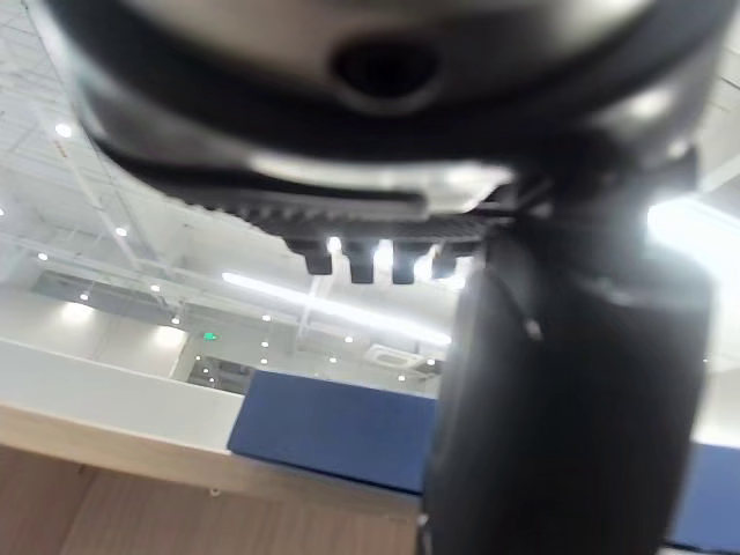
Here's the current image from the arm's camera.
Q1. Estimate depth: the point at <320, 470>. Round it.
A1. ~15 cm

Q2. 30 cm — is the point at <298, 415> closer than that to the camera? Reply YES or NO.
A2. YES

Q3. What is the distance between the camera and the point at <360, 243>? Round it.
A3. ~9 cm

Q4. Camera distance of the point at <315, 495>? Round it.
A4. ~18 cm

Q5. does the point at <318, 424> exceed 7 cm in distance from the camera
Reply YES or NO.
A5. YES

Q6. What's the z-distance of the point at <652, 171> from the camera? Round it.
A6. ~4 cm

